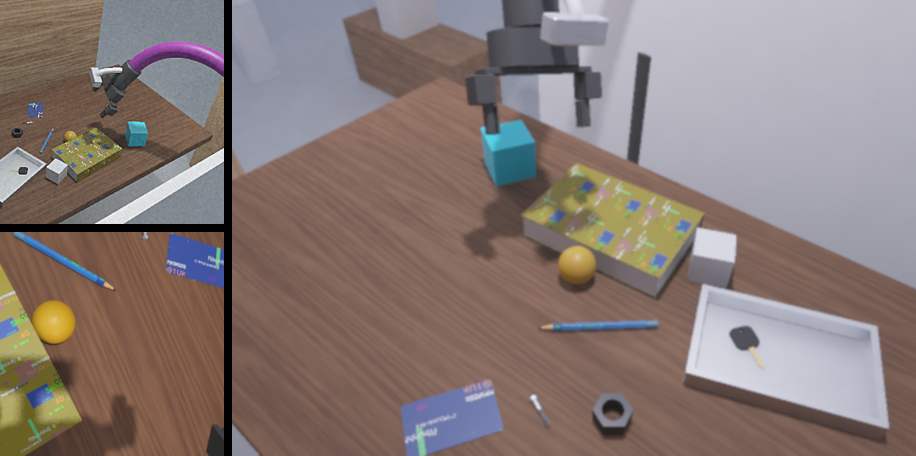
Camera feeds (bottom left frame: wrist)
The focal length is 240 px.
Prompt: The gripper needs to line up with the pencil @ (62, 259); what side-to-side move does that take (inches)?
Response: left 1.0 inches

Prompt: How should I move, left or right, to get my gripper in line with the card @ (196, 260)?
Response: right

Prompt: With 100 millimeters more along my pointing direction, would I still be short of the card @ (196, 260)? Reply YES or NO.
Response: YES

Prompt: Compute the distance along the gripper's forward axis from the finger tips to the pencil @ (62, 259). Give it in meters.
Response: 0.203 meters

